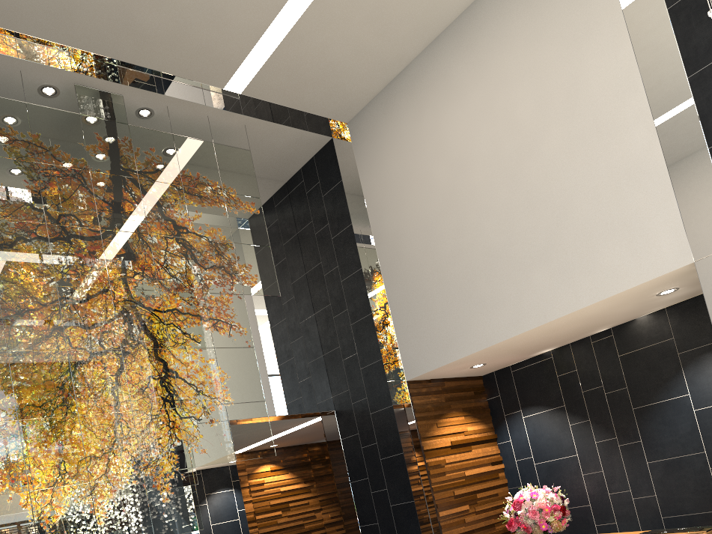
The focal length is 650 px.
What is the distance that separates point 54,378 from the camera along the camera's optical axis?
207 inches

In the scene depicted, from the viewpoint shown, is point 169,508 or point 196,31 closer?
point 169,508

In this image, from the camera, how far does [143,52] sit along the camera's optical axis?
21.3 feet

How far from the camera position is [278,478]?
1039 cm

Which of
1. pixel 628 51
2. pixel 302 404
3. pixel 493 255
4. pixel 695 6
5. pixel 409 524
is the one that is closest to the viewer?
pixel 695 6

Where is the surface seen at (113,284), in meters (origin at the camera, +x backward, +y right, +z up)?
(-5.96, -2.17, -0.16)

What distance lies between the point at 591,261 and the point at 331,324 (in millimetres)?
3584

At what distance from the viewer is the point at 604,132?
18.4ft

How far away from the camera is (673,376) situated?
242 inches

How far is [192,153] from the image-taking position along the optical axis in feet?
23.4

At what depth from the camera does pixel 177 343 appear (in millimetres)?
6087

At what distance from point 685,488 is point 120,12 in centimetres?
658

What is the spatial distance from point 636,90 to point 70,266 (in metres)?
4.84

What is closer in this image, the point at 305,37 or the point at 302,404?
the point at 305,37

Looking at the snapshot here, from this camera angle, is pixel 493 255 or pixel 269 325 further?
pixel 269 325

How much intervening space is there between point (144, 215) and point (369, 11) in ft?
9.19

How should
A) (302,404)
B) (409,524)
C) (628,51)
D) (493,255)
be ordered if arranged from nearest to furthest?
(628,51) → (493,255) → (409,524) → (302,404)

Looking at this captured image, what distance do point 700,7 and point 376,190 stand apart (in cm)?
352

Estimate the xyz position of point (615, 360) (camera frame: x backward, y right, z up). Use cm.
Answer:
(-661, 269, -95)

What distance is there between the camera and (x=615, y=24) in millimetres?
5657

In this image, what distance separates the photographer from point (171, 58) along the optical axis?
6621 mm

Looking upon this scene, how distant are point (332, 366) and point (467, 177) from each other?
9.51 ft

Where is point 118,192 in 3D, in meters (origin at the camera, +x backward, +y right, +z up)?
(-6.41, -2.21, 0.67)
